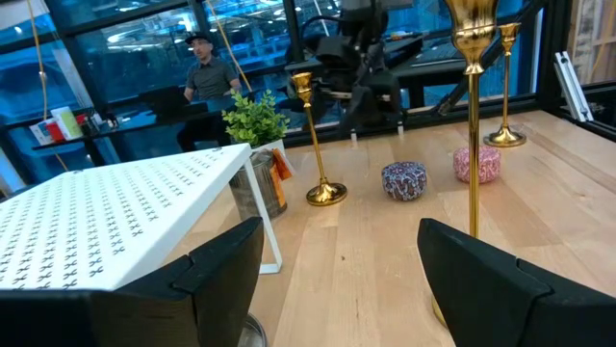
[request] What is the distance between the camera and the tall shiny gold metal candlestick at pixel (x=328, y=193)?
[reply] The tall shiny gold metal candlestick at pixel (x=328, y=193) sits about 50 centimeters away.
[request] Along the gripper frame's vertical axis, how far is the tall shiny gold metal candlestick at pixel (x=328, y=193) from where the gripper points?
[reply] The up/down move of the end effector in its own frame that lines it up with the tall shiny gold metal candlestick at pixel (x=328, y=193) is 14 centimeters down.
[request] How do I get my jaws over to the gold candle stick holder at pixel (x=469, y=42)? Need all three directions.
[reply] The gold candle stick holder at pixel (x=469, y=42) is 9 centimeters to the right, 7 centimeters up and 11 centimeters forward.
